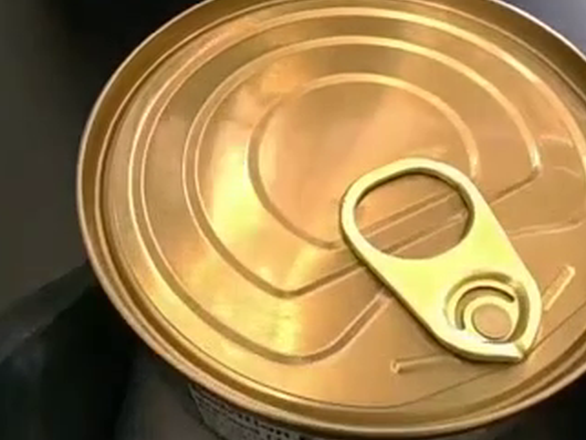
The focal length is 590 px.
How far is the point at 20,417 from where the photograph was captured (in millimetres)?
74

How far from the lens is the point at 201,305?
75 millimetres

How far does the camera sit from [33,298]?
0.086 metres

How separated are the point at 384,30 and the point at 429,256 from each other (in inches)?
1.64

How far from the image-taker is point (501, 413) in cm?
6.9

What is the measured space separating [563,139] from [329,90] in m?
0.036

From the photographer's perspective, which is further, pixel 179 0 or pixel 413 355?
pixel 179 0

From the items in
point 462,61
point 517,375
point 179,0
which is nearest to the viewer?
point 517,375

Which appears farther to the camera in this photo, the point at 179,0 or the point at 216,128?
the point at 179,0

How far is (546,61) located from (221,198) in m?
0.056

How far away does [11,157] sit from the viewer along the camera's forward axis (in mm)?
131

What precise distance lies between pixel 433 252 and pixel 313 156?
22 millimetres

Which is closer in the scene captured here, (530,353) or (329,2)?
(530,353)

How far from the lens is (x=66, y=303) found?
8.4 centimetres

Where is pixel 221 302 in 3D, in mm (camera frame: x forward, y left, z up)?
(75, 9, -10)

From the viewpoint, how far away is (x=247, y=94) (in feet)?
0.298

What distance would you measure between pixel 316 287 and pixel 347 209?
12 mm

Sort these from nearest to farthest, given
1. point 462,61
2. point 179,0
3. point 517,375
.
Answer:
point 517,375 < point 462,61 < point 179,0

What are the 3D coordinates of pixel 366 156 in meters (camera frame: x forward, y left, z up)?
(0.085, -0.011, 0.009)

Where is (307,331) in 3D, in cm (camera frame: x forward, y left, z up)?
(7.3, -0.2, -1.3)

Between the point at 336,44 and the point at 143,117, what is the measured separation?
0.109 feet

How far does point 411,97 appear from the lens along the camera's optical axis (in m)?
0.089

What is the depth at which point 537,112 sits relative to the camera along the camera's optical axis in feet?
0.286
